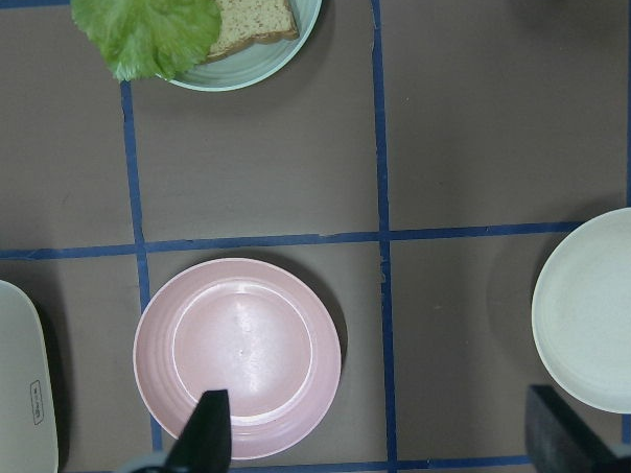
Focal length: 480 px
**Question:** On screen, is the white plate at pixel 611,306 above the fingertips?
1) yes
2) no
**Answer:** 1) yes

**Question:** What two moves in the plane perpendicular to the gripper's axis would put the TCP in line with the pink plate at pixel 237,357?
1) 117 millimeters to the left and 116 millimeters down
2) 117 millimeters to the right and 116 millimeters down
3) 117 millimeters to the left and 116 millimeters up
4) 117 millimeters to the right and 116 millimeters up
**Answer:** 1) 117 millimeters to the left and 116 millimeters down

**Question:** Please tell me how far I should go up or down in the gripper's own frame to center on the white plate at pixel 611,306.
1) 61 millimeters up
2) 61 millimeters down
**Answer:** 2) 61 millimeters down

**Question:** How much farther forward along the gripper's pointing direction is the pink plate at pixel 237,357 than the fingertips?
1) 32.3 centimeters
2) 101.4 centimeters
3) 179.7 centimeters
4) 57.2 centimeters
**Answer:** 1) 32.3 centimeters

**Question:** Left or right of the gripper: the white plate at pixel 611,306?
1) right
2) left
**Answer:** 1) right

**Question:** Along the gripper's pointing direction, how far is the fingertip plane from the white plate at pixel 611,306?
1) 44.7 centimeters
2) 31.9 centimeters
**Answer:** 2) 31.9 centimeters

